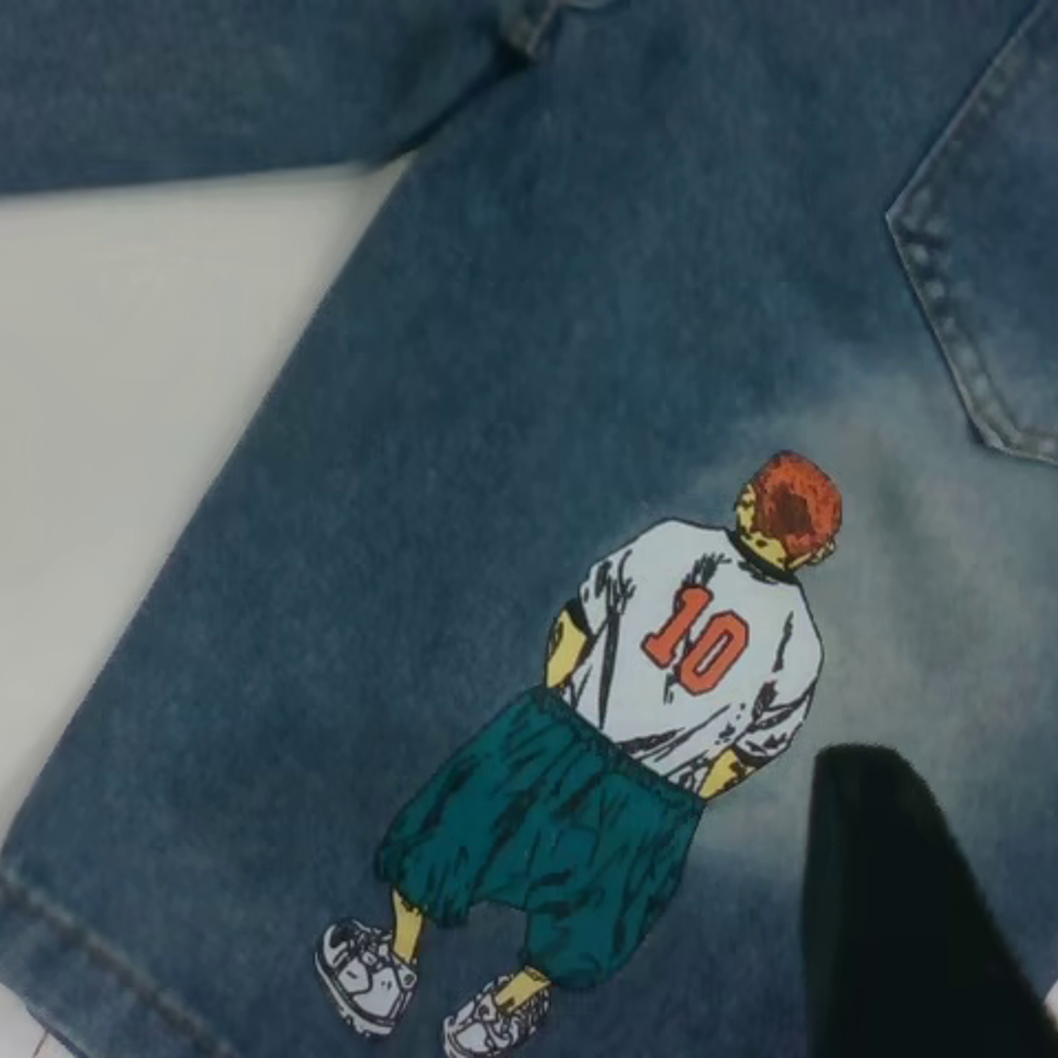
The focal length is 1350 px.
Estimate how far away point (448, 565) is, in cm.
31.7
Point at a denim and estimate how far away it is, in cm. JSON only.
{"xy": [904, 241], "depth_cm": 34.6}
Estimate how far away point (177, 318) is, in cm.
32.4
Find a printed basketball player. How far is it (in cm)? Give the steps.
Location: (560, 816)
Opposite edges: (522, 697), (693, 833)
Span in the image = √((693 − 522)² + (833 − 697)²) = 218 px
Real span ≈ 5.1 cm
Distance = focal length × real span / span in the image = 1350 × 5.1 / 218 = 31.6 cm
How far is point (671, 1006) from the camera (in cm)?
31.1
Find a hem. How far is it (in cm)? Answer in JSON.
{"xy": [76, 981], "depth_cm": 29.3}
